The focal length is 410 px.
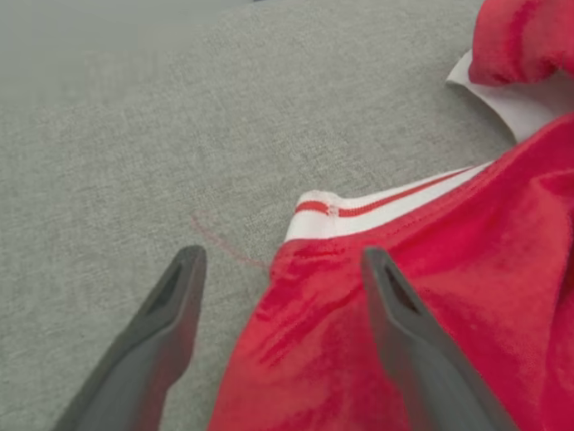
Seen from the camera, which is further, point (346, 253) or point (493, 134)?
point (493, 134)

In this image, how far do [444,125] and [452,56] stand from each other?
0.178ft

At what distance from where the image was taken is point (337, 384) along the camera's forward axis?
0.323 ft

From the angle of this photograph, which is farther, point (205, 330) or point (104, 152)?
point (104, 152)

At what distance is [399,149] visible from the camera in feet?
0.549

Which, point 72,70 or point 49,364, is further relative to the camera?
point 72,70

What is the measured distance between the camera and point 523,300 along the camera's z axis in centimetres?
9.5

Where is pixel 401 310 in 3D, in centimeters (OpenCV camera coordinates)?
(2.3, 1.9, 8.0)

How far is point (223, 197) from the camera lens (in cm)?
15.8

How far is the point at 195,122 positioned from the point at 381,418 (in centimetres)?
14.6

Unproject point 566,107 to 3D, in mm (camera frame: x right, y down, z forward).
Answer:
(101, -39, 144)

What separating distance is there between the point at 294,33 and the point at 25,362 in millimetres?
203

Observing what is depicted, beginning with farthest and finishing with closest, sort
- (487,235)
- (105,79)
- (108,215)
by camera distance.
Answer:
(105,79) → (108,215) → (487,235)

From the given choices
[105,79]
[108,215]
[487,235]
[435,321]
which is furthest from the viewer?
[105,79]

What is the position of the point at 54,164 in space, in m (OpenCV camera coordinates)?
(-0.101, -0.022, 0.178)

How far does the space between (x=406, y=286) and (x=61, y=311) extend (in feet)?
0.370

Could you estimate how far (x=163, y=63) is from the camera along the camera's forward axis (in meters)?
0.223

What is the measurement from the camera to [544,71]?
0.138m

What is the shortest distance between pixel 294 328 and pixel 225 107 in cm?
12.0

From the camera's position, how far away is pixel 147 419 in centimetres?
6.6

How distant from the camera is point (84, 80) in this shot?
0.219m

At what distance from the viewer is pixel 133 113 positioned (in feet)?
0.643

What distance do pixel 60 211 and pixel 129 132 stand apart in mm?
48
